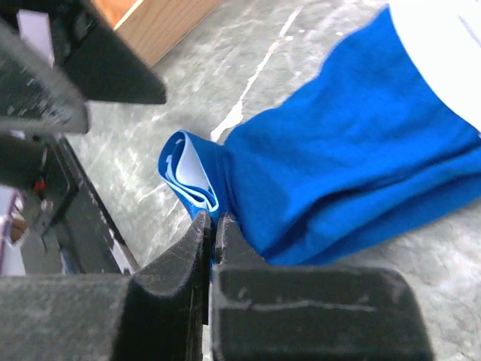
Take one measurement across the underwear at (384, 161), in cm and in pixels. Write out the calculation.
Actual size ≈ 9.4 cm
Edge pixels: (335, 47), (414, 229)
Size in pixels = sqrt((414 - 335)^2 + (229 - 47)^2) = 198 px
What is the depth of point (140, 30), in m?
0.288
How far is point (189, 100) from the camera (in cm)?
26.7
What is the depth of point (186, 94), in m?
0.274
